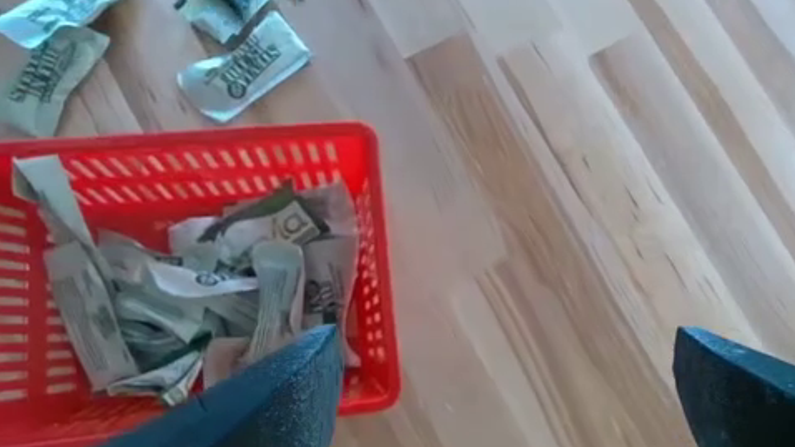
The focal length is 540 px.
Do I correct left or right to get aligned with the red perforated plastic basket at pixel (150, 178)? left
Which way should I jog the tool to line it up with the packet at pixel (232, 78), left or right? left
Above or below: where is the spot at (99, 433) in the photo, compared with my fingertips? below
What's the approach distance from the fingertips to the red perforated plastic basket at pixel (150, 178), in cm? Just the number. 13.0
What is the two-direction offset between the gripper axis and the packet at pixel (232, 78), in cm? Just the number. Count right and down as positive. (-12.6, -4.3)
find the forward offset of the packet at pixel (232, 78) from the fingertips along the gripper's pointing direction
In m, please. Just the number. 0.185
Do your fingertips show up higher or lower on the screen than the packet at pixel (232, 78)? lower
